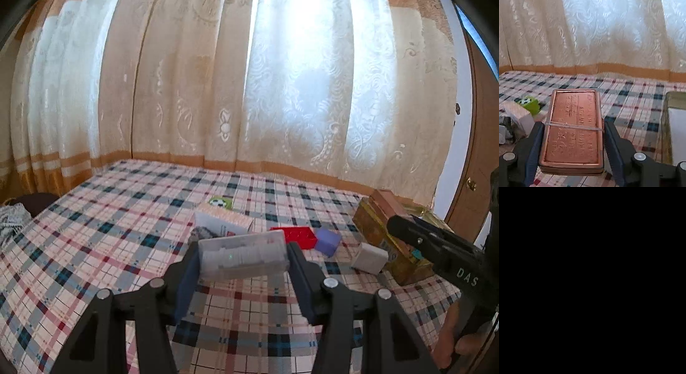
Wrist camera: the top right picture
| the copper-coloured flat tin located at [574, 129] measured width | 4 centimeters |
| the copper-coloured flat tin located at [574, 129] camera distance | 11 centimeters |
